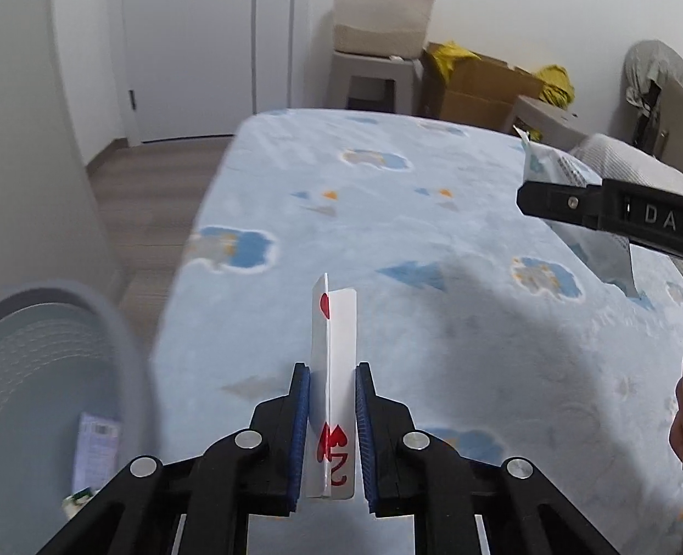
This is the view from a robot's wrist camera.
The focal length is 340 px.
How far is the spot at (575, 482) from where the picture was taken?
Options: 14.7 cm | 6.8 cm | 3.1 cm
14.7 cm
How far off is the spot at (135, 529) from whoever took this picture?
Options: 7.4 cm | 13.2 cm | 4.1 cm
4.1 cm
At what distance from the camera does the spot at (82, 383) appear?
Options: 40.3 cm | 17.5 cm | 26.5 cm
26.5 cm
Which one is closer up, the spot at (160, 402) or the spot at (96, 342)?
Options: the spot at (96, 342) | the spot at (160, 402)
the spot at (160, 402)
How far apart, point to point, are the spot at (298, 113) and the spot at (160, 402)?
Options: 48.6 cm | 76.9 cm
48.6 cm
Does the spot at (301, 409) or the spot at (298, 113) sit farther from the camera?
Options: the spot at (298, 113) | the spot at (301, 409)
the spot at (298, 113)
